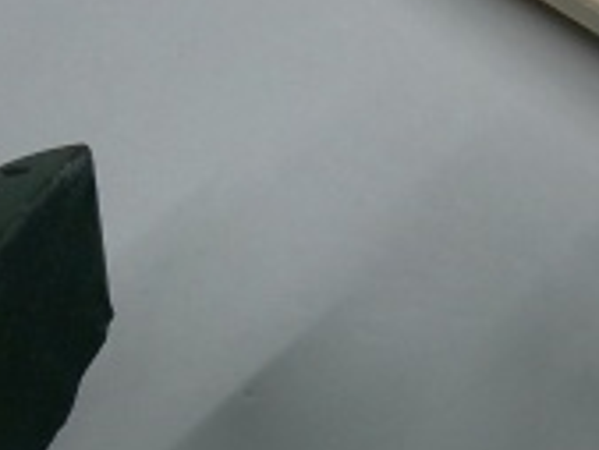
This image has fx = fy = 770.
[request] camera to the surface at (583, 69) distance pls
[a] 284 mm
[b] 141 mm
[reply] b
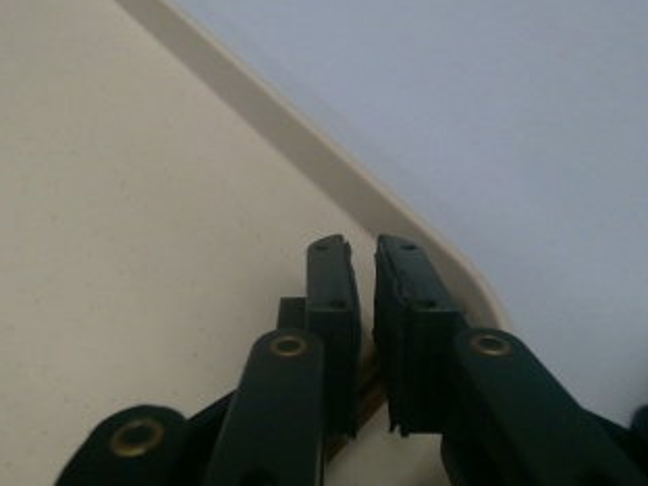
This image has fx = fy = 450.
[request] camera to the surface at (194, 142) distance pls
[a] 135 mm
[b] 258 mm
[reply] a
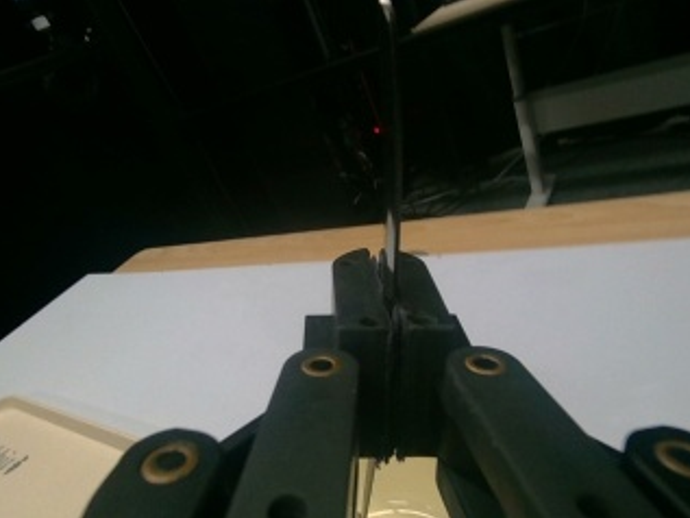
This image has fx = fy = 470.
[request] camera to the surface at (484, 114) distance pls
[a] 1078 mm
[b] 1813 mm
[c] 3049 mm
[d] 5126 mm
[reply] b
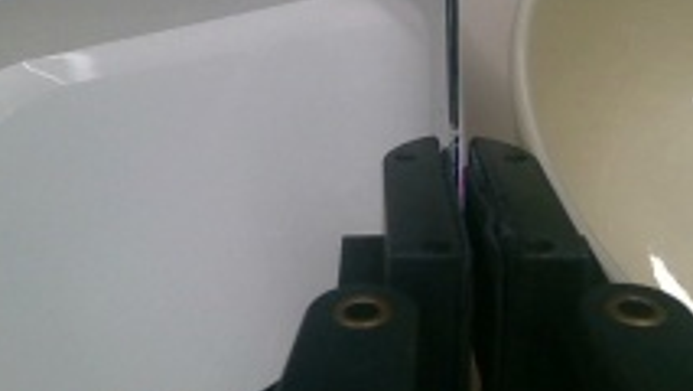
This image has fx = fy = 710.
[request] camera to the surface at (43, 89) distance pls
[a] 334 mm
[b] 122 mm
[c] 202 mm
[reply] c
